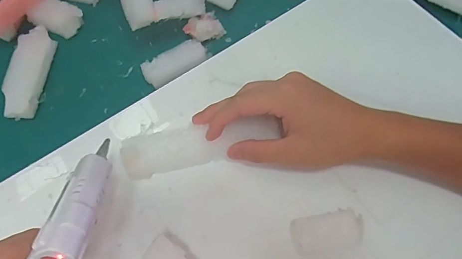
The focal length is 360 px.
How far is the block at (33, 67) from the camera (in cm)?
38.3
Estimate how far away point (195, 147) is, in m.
0.310
